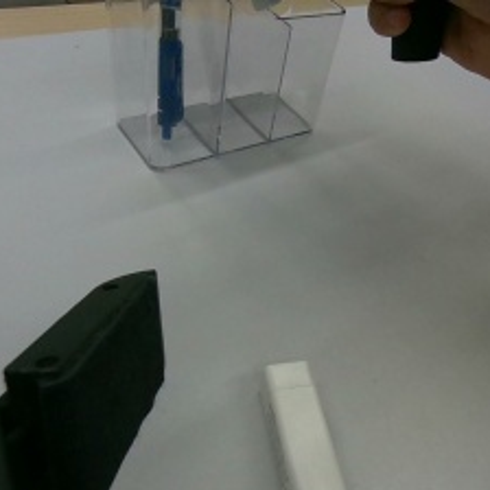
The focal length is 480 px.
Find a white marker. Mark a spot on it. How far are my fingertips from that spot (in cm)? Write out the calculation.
Where the fingertips would meet: pixel (344, 294), depth ≈ 11.4 cm
White marker: pixel (305, 436), depth ≈ 17.7 cm
Forward = object depth - fingertip depth = 17.7 - 11.4 = 6.3 cm
Right of the fingertips ≈ -0.9 cm
Down from the fingertips ≈ 5.7 cm
Distance = sqrt(forward^2 + right^2 + down^2) = sqrt(6.3^2 + (-0.9)^2 + 5.7^2) = 8.5 cm
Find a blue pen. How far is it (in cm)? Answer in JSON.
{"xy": [167, 66], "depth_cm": 24.2}
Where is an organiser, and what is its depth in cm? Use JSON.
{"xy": [217, 84], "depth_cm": 26.6}
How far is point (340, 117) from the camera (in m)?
0.373
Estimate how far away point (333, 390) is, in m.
0.215
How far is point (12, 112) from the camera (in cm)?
29.7
